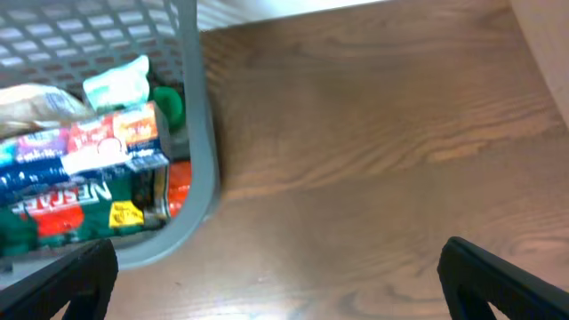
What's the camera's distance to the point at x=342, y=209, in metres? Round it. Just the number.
0.50
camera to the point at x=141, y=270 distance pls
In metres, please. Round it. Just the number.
0.48
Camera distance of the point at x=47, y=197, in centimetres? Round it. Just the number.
37
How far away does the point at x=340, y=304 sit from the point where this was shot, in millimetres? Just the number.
460
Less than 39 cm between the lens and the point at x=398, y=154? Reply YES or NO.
NO
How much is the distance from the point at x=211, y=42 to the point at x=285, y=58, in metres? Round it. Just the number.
0.16
